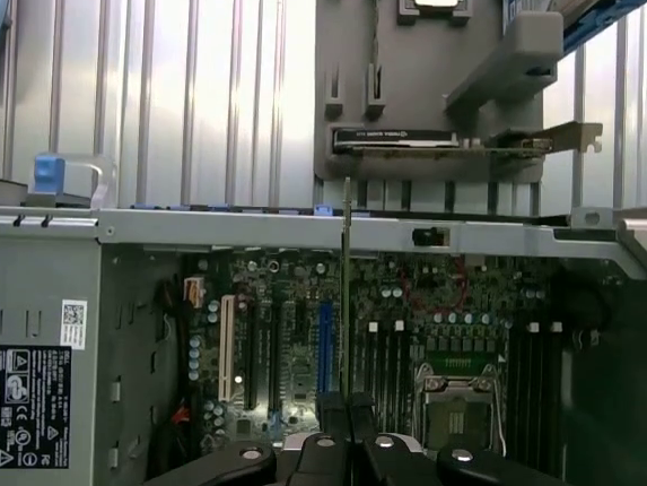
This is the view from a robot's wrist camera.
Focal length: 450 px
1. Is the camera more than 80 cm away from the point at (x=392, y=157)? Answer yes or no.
No
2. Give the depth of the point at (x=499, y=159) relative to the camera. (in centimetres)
38.4 cm
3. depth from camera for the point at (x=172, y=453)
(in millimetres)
335 mm
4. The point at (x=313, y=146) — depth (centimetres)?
39.8 cm
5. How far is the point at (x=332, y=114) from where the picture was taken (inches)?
15.3 in
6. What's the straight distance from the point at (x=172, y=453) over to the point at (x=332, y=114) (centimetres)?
30.3 cm
